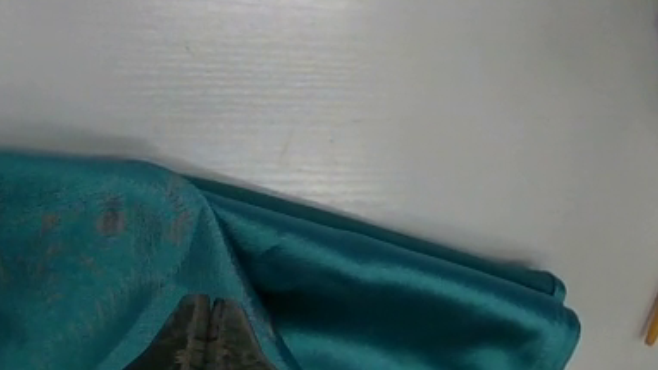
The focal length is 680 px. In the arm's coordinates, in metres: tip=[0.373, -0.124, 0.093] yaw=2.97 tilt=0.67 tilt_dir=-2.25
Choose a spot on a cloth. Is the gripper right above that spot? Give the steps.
Cloth: pixel (64, 259)
Spot straight below the gripper: (149, 232)
Gap right in the image ~ -0.026 m
Gap up in the image ~ -0.004 m
Image right, in the arm's axes = (cos(yaw), sin(yaw)) = (cos(2.97), sin(2.97)) = (-0.985, 0.171)
Image up, in the arm's axes = (-sin(yaw), cos(yaw)) = (-0.171, -0.985)
Move = gap right * image right + gap up * image up = -0.026 * (-0.985, 0.171) + (-0.004) * (-0.171, -0.985) = (0.026, -0.001) m
Target = tip + move = (0.373, -0.124) + (0.026, -0.001) = (0.399, -0.125) m
Distance to move = sqrt(0.026**2 + (-0.001)**2) = 0.026 m
Lined up (within 0.02 m)? 0.026 >= 0.02, so no
